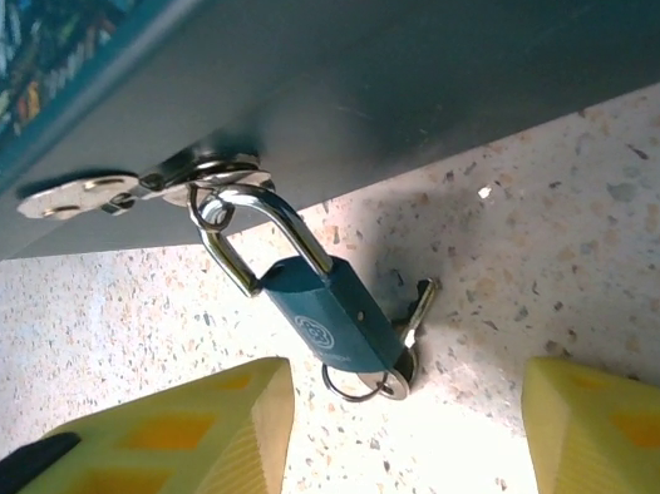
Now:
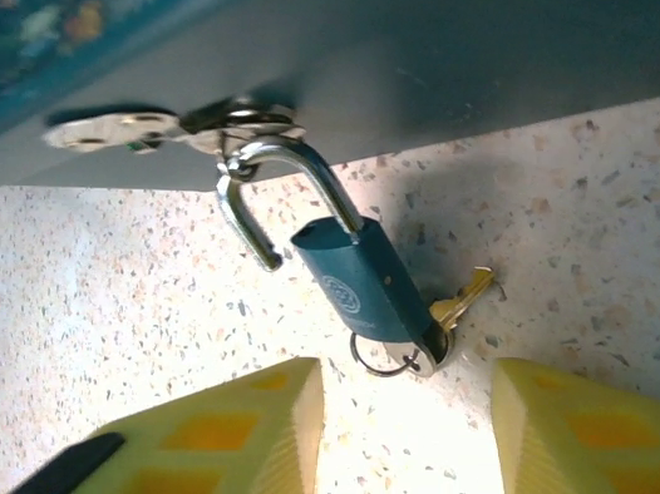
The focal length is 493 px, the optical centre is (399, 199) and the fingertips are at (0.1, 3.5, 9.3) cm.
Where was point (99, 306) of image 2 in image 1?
[95, 332]
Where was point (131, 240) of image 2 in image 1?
[116, 269]
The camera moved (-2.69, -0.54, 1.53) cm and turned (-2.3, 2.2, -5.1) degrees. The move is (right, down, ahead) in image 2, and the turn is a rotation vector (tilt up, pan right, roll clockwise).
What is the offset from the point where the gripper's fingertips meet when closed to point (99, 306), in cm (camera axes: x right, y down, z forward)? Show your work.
Same point in image 1: (95, 332)
Lens distortion: small
Without the rotation = (95, 332) rotated by (2.3, -2.2, 5.1) degrees = (61, 285)
Shift in x = 61 - 99 = -38 px
Pixels from centre = 61 - 399 = -338 px
Depth = (focal length × move right - pixels from centre × move ahead) / shift = (493 × (-2.69) - (-338) × 1.53) / (-38) = (-1326.17 - (-517.14)) / (-38) = -809.03 / (-38) = 21.3 cm
Right of the camera ≈ -13.1 cm
Down from the camera ≈ 4.7 cm
Offset = (right, down, depth) - fingertips = (-13.1, 4.7, 21.3) - (0.1, 3.5, 9.3) = (-13.2, 1.2, 12.0) cm
Between the fingers? no
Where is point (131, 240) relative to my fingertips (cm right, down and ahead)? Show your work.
Same point in image 1: (116, 269)
Lens distortion: small
Without the rotation = (116, 269) rotated by (2.3, -2.2, 5.1) degrees = (87, 224)
Shift in x = 87 - 131 = -44 px
Pixels from centre = 87 - 399 = -312 px
Depth = (focal length × move right - pixels from centre × move ahead) / shift = (493 × (-2.69) - (-312) × 1.53) / (-44) = (-1326.17 - (-477.36)) / (-44) = -848.81 / (-44) = 19.3 cm
Right of the camera ≈ -10.6 cm
Down from the camera ≈ 1.6 cm
Offset = (right, down, depth) - fingertips = (-10.6, 1.6, 19.3) - (0.1, 3.5, 9.3) = (-10.7, -1.9, 10.0) cm
Between the fingers? no
